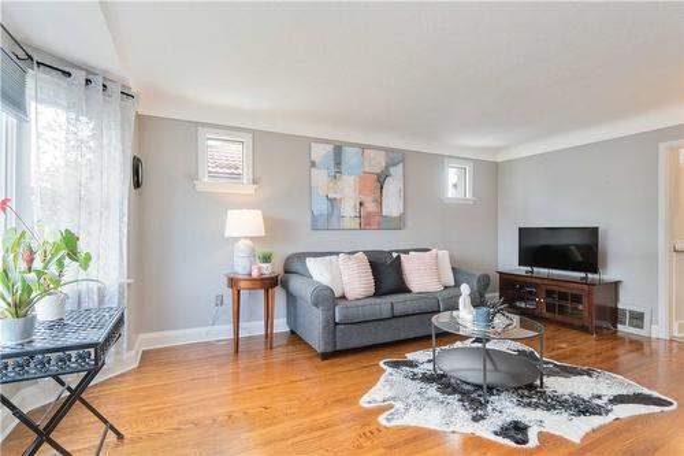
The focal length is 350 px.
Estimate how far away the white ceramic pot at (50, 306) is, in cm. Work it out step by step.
Opposite edges: (34, 307), (65, 307)
Physical size ≈ 14.8 cm
Apparent size = 65 − 34 = 31 px
Distance from the camera = focal length × physical size ÷ apparent size = 350 × 14.8 ÷ 31 = 167.1 cm
